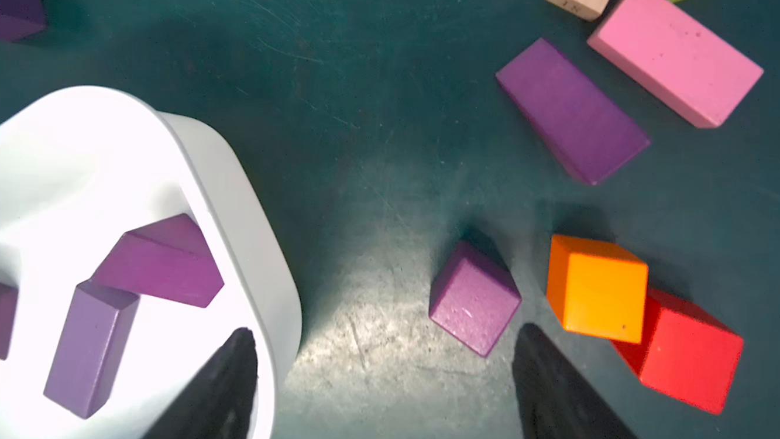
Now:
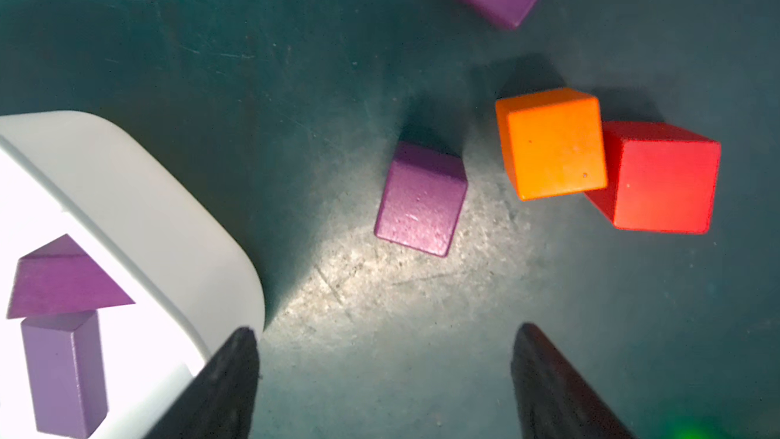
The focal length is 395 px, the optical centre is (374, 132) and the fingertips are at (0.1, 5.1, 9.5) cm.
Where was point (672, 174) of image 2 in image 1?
[699, 352]
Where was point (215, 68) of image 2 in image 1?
[324, 126]
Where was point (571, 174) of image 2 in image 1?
[612, 322]
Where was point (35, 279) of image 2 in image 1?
[127, 253]
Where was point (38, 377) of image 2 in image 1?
[67, 342]
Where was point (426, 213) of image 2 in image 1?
[480, 313]
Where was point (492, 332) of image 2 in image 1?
out of view
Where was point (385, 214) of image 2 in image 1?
[444, 301]
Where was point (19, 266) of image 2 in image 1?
[121, 238]
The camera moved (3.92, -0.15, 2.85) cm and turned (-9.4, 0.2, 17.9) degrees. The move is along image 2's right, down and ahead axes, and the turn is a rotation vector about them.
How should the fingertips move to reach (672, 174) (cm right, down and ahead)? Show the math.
In image 1: (699, 352)
Lens distortion: small
With the camera's turn undone = (699, 352) rotated by (9.4, -0.2, -17.9) degrees = (719, 173)
Disparity in x = 719 - 672 = 47 px
Pixels from centre = 719 - 374 = 345 px
Depth = (focal length × move right - pixels from centre × move ahead) / disparity = (395 × 3.92 - 345 × 2.85) / 47 = (1548.4 - 983.25) / 47 = 565.15 / 47 = 12.0 cm
Right of the camera = (x - centre x) × depth / focal length = (672 - 374) × 12.0 / 395 = 9.1 cm
Down from the camera = (y - centre y) × depth / focal length = (174 - 132) × 12.0 / 395 = 1.3 cm
Offset = (right, down, depth) - fingertips = (9.1, 1.3, 12.0) - (0.1, 5.1, 9.5) = (9.0, -3.8, 2.5) cm
Is that point where the fingertips would close? no
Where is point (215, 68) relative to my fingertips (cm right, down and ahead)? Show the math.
In image 1: (324, 126)
Lens distortion: small
With the camera's turn undone = (324, 126) rotated by (9.4, -0.2, -17.9) degrees = (312, 78)
Disparity in x = 312 - 215 = 97 px
Pixels from centre = 312 - 374 = -62 px
Depth = (focal length × move right - pixels from centre × move ahead) / disparity = (395 × 3.92 - (-62) × 2.85) / 97 = (1548.4 - (-176.7)) / 97 = 1725.1 / 97 = 17.8 cm
Right of the camera ≈ -7.2 cm
Down from the camera ≈ -2.7 cm
Offset = (right, down, depth) - fingertips = (-7.2, -2.7, 17.8) - (0.1, 5.1, 9.5) = (-7.3, -7.8, 8.3) cm
Is that point where the fingertips would close? no
